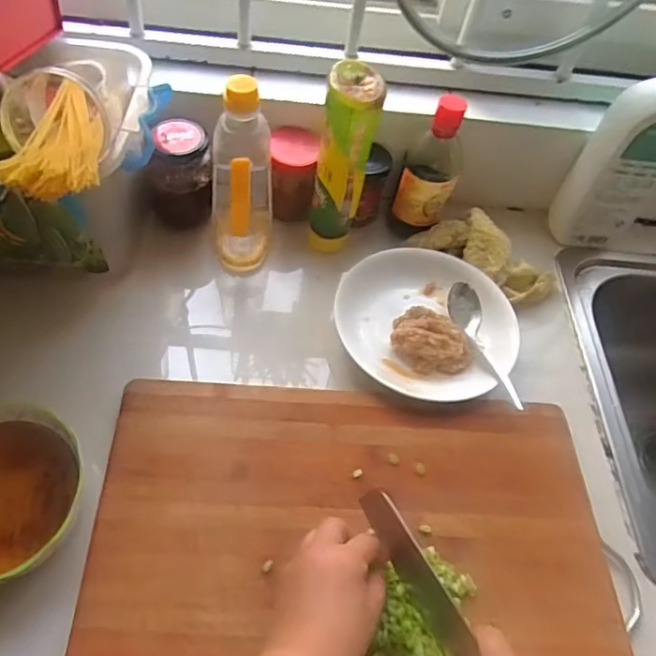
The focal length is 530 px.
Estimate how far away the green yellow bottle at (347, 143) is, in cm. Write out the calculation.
Edges: (358, 59), (332, 251)
Physical span ≈ 22.1 cm
Span in pixels = √((358 − 332)² + (251 − 59)²) = 194 px
Depth = focal length × physical span ÷ span in pixels = 530 × 22.1 ÷ 194 = 60.4 cm
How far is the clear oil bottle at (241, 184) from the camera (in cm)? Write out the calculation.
Edges: (239, 73), (243, 272)
Physical span ≈ 22.1 cm
Span in pixels = √((243 − 239)² + (272 − 73)²) = 199 px
Depth = focal length × physical span ÷ span in pixels = 530 × 22.1 ÷ 199 = 58.9 cm
